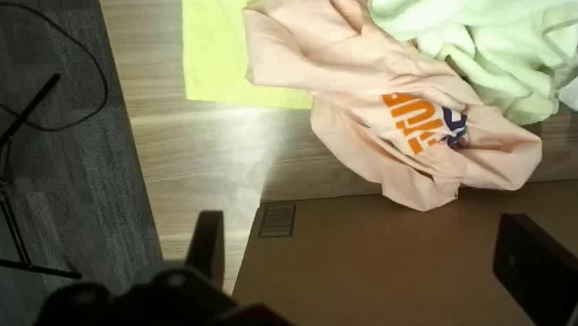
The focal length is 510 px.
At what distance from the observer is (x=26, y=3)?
1.284 meters

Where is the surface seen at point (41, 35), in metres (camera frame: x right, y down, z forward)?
(-0.653, -0.336, 1.313)

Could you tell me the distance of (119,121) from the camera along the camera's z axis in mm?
1386

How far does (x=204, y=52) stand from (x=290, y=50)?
0.130m

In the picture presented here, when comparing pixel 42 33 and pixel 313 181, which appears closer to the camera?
pixel 313 181

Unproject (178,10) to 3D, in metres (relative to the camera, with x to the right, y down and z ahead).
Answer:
(-0.120, -0.165, 0.545)

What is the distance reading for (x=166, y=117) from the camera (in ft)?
1.955

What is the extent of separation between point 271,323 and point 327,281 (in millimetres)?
391

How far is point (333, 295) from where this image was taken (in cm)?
45.3

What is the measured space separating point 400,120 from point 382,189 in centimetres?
11.7

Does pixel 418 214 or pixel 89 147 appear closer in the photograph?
pixel 418 214

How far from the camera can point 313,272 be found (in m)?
0.491

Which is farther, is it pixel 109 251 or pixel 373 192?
pixel 109 251

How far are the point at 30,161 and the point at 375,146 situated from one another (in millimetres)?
1256

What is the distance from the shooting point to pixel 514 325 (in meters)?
0.392

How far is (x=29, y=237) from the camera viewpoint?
157.0 cm

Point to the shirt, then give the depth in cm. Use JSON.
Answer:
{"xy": [218, 31], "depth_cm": 54.2}

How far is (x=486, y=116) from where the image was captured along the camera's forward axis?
1.660 ft
